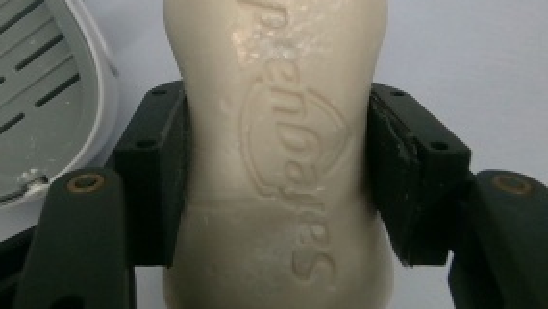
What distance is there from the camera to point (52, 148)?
14.6 centimetres

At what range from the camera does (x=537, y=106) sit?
0.212 m

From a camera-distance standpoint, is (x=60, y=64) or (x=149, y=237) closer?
(x=149, y=237)

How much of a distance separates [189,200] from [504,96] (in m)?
0.186

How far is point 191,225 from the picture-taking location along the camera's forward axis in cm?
8.2

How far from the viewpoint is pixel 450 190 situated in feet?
0.245

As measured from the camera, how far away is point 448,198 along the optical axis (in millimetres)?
75

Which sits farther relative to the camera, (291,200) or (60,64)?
(60,64)

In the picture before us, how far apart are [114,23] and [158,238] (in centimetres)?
14.6

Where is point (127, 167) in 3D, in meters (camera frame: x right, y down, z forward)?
(-0.025, 0.002, 0.071)

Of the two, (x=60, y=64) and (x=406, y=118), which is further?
(x=60, y=64)

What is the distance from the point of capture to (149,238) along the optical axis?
0.245 feet

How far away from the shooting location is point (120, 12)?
187 millimetres

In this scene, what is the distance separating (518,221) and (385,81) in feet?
0.480

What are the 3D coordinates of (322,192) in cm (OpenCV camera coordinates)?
(0.9, 0.7, 7.9)

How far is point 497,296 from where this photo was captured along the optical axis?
66 millimetres

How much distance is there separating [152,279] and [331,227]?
0.422ft

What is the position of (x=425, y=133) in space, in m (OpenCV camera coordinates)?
(0.027, -0.004, 0.078)

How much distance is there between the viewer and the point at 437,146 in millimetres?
75

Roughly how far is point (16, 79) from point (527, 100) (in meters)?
0.231

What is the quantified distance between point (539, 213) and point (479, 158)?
152 mm
